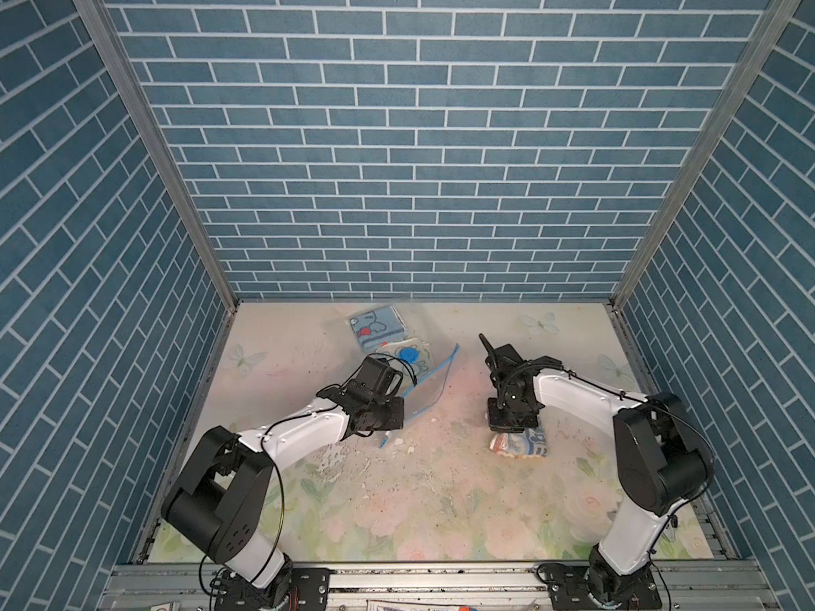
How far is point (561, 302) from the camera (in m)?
1.288
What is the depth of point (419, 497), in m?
0.868
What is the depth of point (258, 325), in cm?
118.9
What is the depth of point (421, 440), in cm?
95.0
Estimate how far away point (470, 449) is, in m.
0.937
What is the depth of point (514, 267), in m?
1.177
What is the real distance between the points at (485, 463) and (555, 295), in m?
0.615
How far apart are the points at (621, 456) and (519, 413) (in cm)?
28.0
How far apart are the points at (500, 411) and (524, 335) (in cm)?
38.5
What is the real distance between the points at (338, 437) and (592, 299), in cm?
98.3
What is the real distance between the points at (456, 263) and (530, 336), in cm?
29.9
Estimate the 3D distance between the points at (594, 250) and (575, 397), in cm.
66.9
